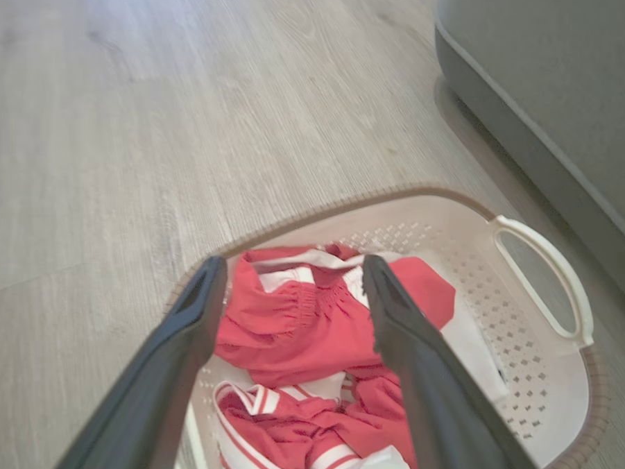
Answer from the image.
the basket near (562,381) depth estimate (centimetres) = 26.2
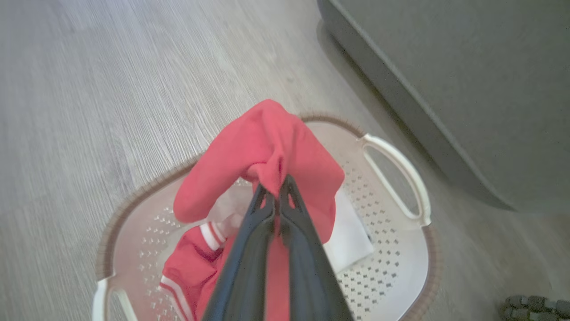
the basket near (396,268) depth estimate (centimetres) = 24.7
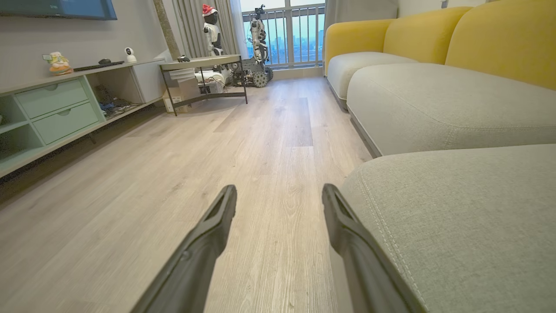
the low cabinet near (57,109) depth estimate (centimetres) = 123.3
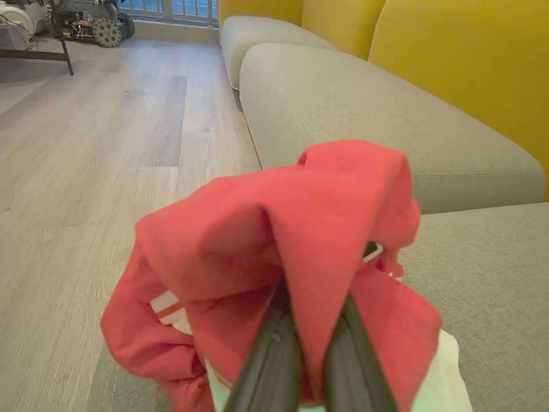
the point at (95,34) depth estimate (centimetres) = 241.6
